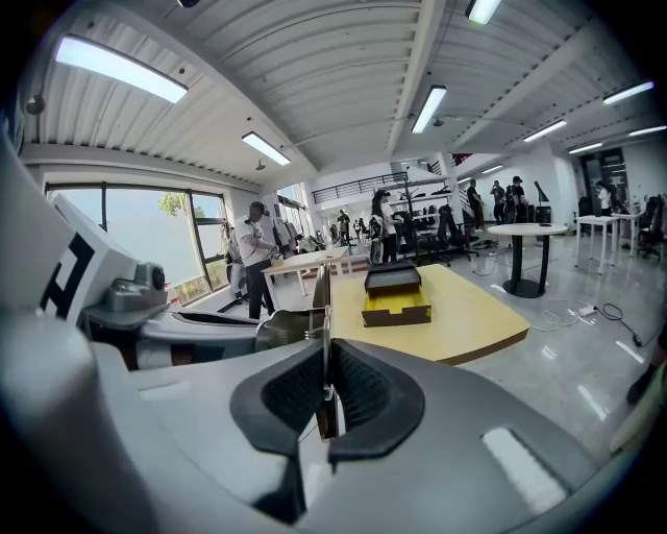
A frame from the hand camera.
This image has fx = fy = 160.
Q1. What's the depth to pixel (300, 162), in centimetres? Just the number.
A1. 558.4

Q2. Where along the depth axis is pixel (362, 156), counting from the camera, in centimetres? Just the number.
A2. 577.3

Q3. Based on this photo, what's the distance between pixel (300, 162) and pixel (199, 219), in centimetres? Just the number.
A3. 427.9

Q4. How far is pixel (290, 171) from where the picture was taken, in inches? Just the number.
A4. 245.8

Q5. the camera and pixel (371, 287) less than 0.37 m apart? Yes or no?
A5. No.

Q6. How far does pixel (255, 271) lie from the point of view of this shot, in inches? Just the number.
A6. 114.4

